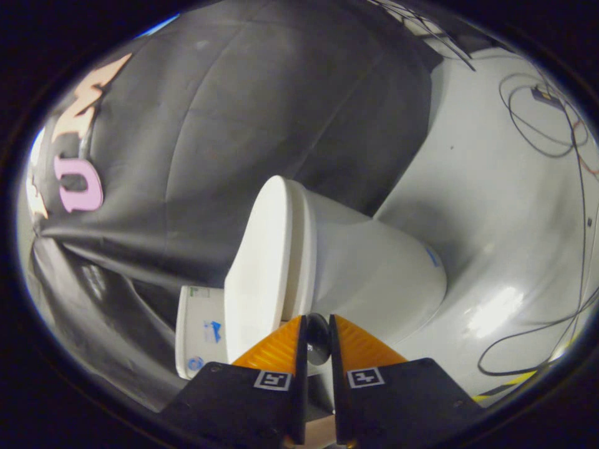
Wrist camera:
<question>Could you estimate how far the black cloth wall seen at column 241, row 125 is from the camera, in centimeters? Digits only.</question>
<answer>40.8</answer>
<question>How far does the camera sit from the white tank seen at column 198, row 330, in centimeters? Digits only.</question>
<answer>41.2</answer>
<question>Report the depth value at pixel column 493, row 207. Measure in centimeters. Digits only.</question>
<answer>25.1</answer>
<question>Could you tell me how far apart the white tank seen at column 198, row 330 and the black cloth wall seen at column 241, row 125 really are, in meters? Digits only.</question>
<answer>0.604</answer>
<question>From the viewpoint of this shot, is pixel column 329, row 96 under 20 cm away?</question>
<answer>no</answer>
